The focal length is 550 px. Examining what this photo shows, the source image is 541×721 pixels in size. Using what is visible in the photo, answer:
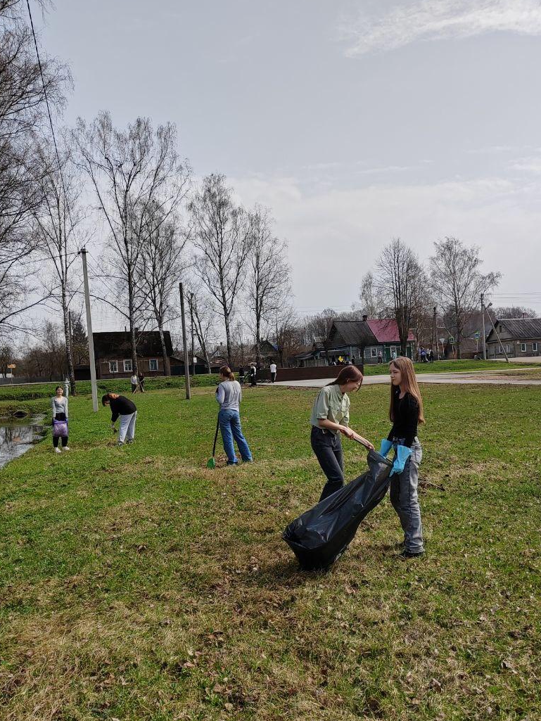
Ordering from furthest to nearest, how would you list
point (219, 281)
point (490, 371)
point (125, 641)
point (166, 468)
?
point (219, 281) > point (490, 371) > point (166, 468) > point (125, 641)

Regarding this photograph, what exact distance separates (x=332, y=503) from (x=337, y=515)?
0.12 metres

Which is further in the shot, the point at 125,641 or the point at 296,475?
the point at 296,475

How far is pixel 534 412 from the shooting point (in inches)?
587

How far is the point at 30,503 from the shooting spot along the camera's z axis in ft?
28.6

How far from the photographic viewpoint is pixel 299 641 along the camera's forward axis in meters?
4.04

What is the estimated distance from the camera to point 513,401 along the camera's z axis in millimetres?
17900

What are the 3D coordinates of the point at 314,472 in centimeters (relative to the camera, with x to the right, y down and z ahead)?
(75, 194, 930)

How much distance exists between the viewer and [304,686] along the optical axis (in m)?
3.51

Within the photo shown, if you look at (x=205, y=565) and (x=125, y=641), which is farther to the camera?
(x=205, y=565)

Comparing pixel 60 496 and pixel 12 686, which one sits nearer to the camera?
pixel 12 686

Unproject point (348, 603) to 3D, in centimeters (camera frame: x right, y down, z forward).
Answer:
(67, 209, 457)

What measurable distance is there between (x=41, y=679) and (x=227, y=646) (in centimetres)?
131

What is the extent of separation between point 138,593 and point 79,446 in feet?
33.0

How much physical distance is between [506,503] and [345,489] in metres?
3.18

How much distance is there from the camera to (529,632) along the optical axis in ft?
12.9

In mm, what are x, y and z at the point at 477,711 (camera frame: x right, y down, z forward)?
(1250, 2124, 3173)

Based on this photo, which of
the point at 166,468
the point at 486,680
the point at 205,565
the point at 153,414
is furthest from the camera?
the point at 153,414

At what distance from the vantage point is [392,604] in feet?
14.8

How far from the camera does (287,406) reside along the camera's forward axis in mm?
21630

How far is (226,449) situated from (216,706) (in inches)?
275

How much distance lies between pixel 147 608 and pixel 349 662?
76.0 inches

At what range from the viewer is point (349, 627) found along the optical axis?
4.18 m
